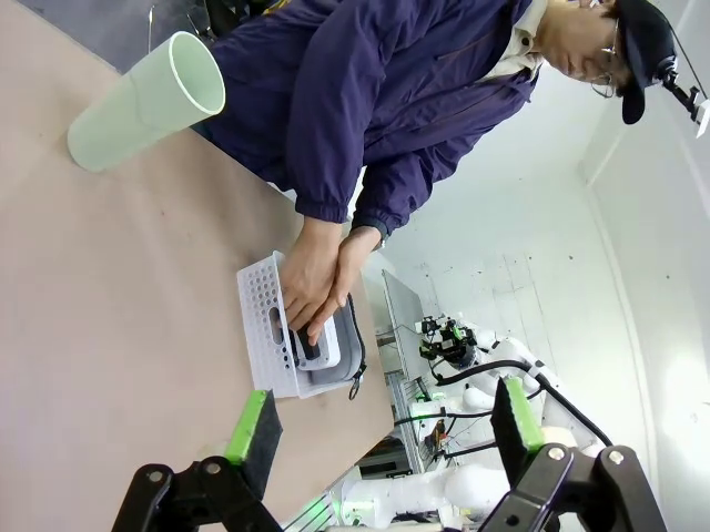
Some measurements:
what is distance of the spot at pixel <590, 303> to the camera

3.12 m

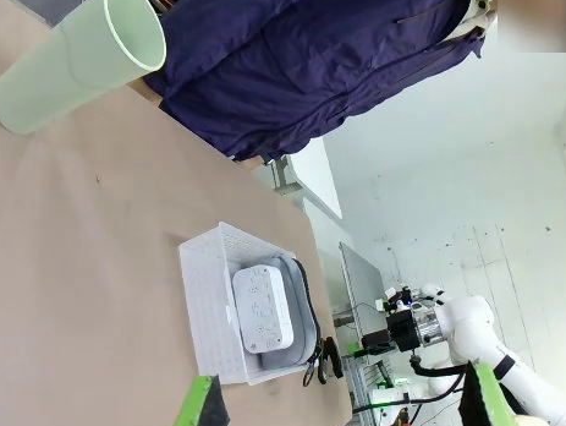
what is distance of the spot at pixel <121, 378> to the camera

0.41 m

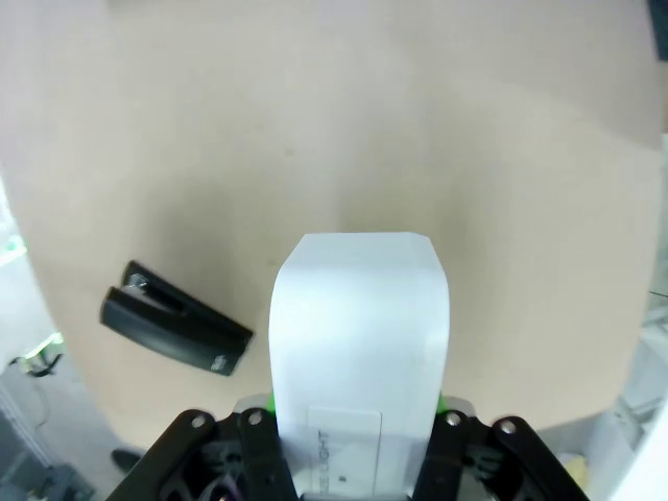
what is distance of the spot at pixel <154, 463> to the camera

0.09 m

